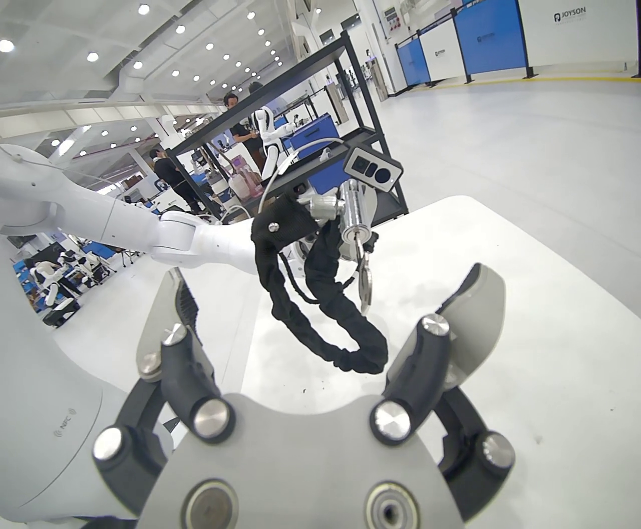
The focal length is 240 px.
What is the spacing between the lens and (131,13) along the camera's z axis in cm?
336.6

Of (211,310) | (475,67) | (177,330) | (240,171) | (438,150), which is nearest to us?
(177,330)

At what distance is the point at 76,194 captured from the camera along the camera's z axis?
0.37 metres

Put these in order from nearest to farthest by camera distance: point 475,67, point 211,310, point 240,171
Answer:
point 240,171 < point 211,310 < point 475,67

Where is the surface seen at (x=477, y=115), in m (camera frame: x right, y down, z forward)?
(1.981, -1.599, 2.678)

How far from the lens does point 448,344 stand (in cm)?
6.9

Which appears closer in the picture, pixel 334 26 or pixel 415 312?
pixel 415 312

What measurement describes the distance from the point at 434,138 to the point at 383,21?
148.04 inches

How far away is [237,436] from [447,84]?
240.48 inches

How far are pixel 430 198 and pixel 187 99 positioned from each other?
644.2 centimetres

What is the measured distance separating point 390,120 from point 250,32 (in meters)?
4.12

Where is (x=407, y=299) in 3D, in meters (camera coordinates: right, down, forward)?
(0.179, 0.089, 0.437)

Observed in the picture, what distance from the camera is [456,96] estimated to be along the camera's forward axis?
364.9cm

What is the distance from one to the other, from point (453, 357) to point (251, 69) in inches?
293.15

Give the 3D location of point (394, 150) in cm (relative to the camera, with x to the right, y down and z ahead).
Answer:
(107.6, -130.6, 303.8)

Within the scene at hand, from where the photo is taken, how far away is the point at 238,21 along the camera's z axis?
16.885 feet

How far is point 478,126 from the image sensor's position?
95.86 inches

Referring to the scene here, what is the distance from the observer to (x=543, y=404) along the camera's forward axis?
9.22 inches

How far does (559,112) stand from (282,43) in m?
6.14

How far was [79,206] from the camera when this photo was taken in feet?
1.22

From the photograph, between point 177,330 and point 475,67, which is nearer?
point 177,330

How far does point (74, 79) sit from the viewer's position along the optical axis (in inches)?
150.00

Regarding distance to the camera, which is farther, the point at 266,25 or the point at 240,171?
the point at 266,25
